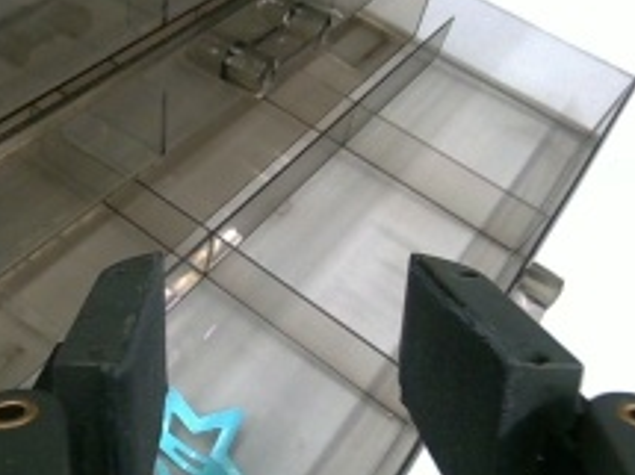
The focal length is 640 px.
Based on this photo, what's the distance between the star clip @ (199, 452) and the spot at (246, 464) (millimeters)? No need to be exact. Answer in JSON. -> {"result_mm": 11}
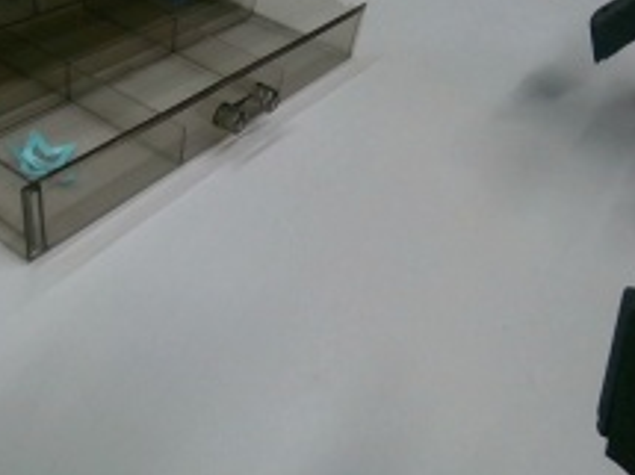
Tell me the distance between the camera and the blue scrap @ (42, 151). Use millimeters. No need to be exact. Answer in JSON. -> {"result_mm": 242}
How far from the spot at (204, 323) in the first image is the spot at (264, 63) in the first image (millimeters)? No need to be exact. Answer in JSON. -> {"result_mm": 65}
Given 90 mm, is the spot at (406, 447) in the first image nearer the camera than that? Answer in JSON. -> {"result": false}
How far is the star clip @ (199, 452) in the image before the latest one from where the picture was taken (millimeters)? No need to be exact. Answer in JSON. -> {"result_mm": 139}
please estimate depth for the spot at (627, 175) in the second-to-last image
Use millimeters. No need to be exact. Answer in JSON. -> {"result_mm": 240}
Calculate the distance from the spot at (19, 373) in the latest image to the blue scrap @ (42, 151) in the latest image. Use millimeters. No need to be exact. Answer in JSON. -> {"result_mm": 103}
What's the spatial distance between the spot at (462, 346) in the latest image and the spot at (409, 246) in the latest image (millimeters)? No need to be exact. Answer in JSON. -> {"result_mm": 48}
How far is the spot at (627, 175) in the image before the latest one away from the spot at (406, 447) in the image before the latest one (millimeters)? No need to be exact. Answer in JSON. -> {"result_mm": 141}
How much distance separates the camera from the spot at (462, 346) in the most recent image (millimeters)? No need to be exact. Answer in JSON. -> {"result_mm": 218}
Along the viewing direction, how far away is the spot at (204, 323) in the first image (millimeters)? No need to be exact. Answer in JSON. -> {"result_mm": 162}
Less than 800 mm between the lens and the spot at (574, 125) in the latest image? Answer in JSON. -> {"result": true}
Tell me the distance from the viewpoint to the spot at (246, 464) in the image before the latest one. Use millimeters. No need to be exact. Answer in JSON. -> {"result_mm": 142}
